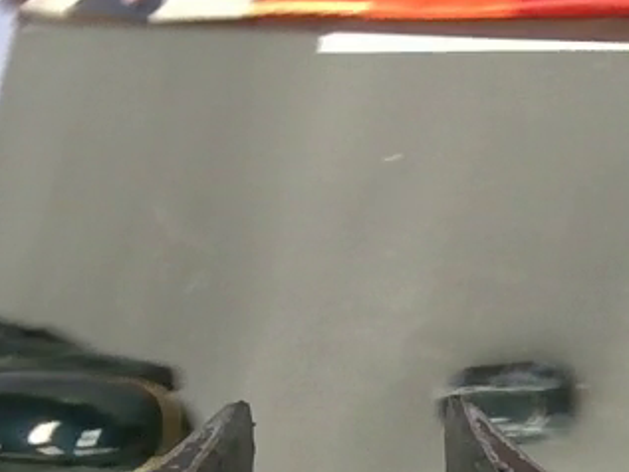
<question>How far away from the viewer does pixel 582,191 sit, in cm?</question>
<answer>Its depth is about 38 cm.</answer>
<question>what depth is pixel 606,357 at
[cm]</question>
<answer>About 36 cm from the camera.</answer>
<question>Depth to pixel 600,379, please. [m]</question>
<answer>Its depth is about 0.36 m.</answer>
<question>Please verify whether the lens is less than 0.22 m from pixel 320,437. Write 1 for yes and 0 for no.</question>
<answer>0</answer>
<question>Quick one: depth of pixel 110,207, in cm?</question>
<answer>It's about 59 cm away.</answer>
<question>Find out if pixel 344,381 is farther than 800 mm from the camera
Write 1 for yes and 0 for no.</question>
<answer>0</answer>
